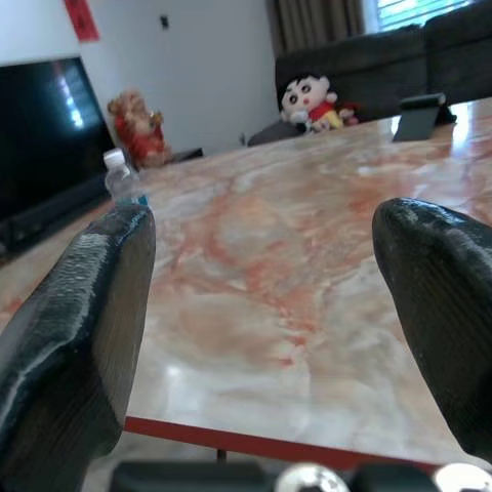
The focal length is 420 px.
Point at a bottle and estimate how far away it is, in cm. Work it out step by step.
Pixel: (123, 181)
Opposite edges: (105, 185), (137, 174)
Span in pixels = sqrt((137 - 105)^2 + (185 - 174)^2) = 34 px
True span: about 5.1 cm
Depth = focal length * true span / span in pixels = 420 * 5.1 / 34 = 63.0 cm
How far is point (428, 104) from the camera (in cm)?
73.1
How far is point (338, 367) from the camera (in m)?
0.284
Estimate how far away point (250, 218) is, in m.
0.592
